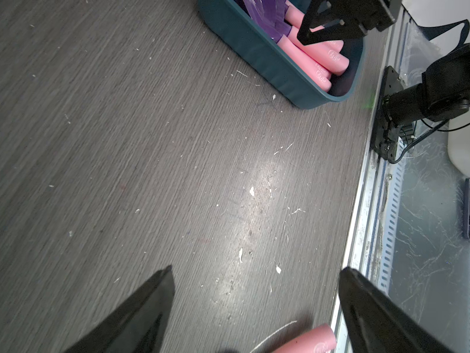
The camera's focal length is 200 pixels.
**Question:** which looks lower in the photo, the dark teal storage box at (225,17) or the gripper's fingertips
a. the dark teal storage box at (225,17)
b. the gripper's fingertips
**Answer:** b. the gripper's fingertips

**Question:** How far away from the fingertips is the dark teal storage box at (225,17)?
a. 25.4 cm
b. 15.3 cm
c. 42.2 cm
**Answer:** a. 25.4 cm

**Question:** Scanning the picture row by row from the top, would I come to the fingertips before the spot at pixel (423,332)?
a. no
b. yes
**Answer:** b. yes

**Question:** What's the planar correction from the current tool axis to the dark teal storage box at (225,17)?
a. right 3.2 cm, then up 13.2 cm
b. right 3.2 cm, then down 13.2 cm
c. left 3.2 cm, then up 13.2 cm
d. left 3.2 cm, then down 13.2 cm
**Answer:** c. left 3.2 cm, then up 13.2 cm

